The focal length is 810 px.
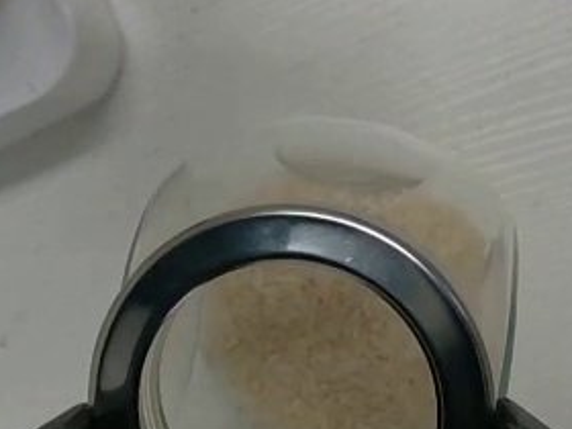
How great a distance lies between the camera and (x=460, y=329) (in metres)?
0.125

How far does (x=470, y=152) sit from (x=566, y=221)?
37 millimetres

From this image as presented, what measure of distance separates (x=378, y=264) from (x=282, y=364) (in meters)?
0.047

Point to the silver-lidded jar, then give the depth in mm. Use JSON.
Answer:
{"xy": [301, 354], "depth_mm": 162}

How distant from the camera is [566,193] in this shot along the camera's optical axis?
24.9 centimetres

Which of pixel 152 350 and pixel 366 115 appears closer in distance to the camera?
pixel 152 350

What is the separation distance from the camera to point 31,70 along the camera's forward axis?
266mm

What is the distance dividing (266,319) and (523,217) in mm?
122

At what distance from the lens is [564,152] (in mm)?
249

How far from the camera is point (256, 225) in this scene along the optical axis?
12.7cm

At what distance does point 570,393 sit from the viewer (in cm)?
25.5

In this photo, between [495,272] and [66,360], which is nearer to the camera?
[495,272]

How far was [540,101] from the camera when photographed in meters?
0.248

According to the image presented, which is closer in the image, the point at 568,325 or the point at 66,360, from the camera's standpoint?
the point at 568,325

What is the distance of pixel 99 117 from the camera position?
0.267 m

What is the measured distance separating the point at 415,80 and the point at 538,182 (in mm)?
49

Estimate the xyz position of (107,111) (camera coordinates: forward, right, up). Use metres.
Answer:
(0.267, -0.057, 0.032)

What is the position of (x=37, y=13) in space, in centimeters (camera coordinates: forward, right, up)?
(26.5, -7.7, 6.2)
